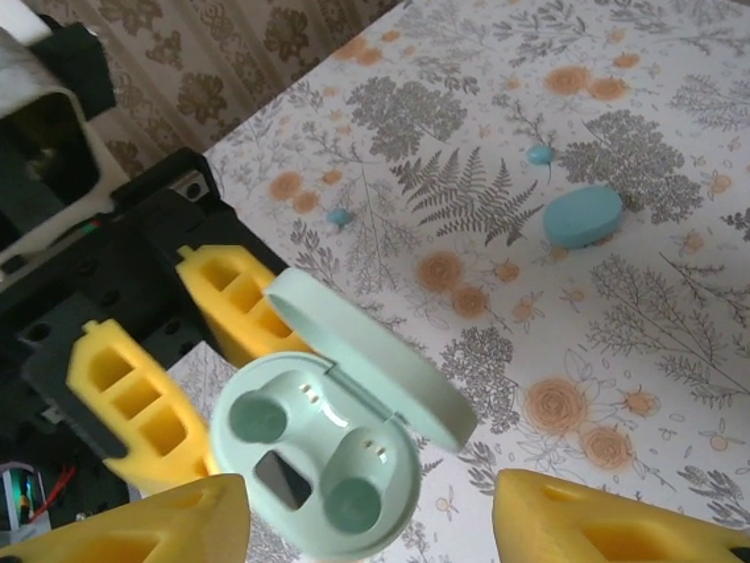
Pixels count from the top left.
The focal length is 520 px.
The teal-blue oval case has a width of 6.0cm.
Along the camera's viewing axis, the teal-blue oval case is 39.7cm out.
